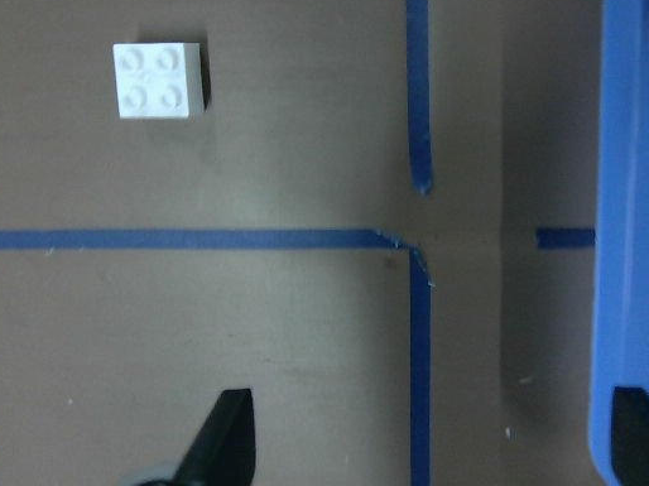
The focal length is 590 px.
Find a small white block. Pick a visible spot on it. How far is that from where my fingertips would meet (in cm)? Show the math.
Where the fingertips would meet: at (435, 395), depth ~ 16.0 cm
Small white block: at (157, 76), depth ~ 25.6 cm
Forward = object depth - fingertip depth = 25.6 - 16.0 = 9.6 cm
Right of the fingertips ~ -11.4 cm
Down from the fingertips ~ -10.5 cm
Total distance = sqrt(forward**2 + right**2 + down**2) = sqrt(9.6**2 + (-11.4)**2 + (-10.5)**2) = 18.2 cm
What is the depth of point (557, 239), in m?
0.280
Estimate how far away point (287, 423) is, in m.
0.307
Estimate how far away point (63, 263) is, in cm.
29.6
